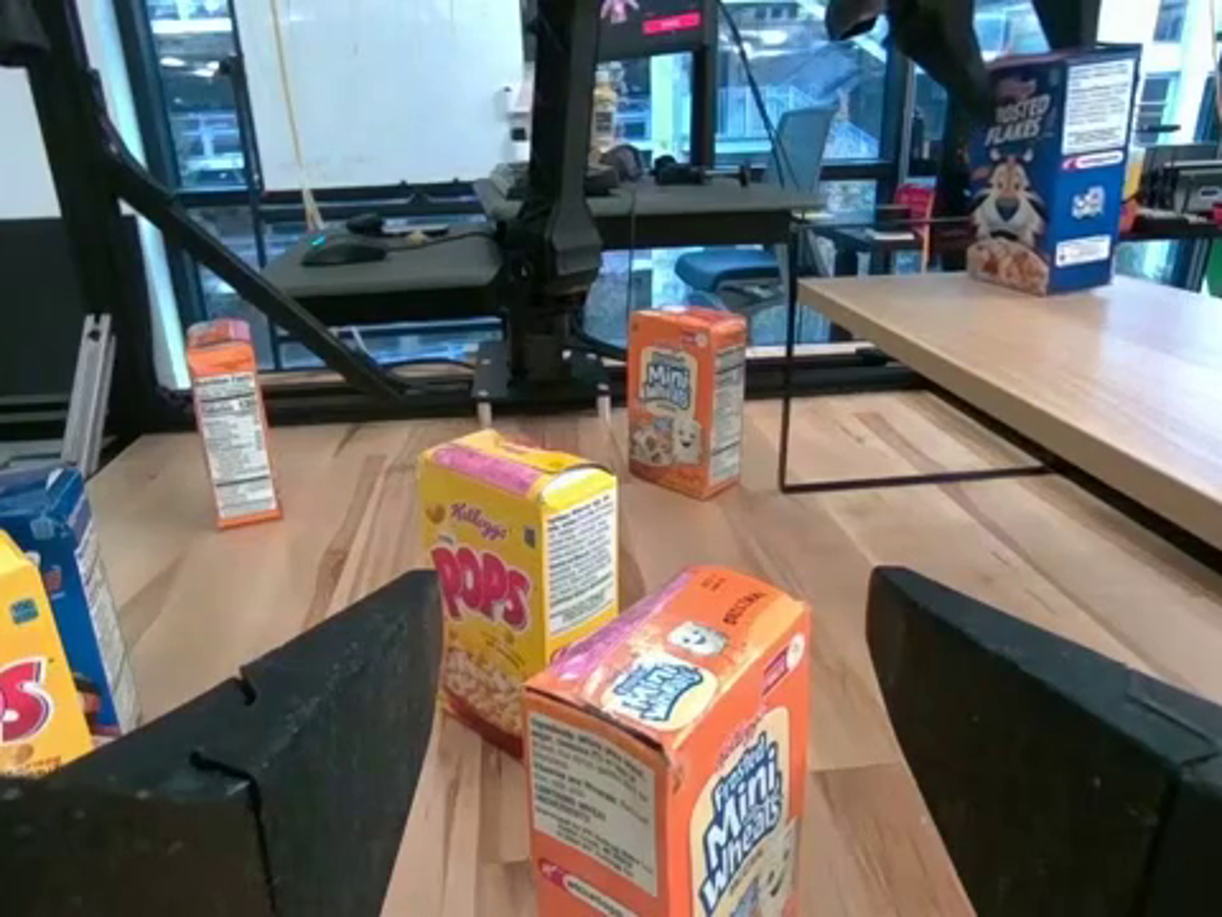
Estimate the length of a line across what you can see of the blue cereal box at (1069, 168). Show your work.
True span ≈ 8.3 cm
Edge pixels: (970, 156), (1124, 175)
Span in pixels = √((1124 − 970)² + (175 − 156)²) = 155 px
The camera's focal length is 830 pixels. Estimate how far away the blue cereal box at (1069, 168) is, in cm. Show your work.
Distance from the camera = focal length × true span ÷ span in pixels = 830 × 8.3 ÷ 155 = 44.4 cm
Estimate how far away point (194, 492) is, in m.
0.61
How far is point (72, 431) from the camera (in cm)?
65.6
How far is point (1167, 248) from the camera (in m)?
2.61
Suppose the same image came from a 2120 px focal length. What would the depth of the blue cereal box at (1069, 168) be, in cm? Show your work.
Distance from the camera = focal length × true span ÷ span in pixels = 2120 × 8.3 ÷ 155 = 113.5 cm
